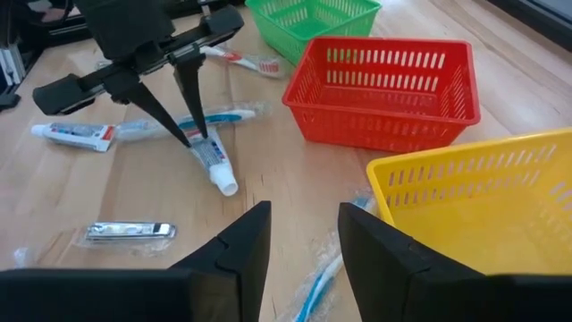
Depth-wise, along the approach, the yellow basket at (487,210) lies in front of the fingers by 9.7cm.
Centering the tool tip on the yellow basket at (487,210) calls for a sideways translation of 14.4cm to the right.
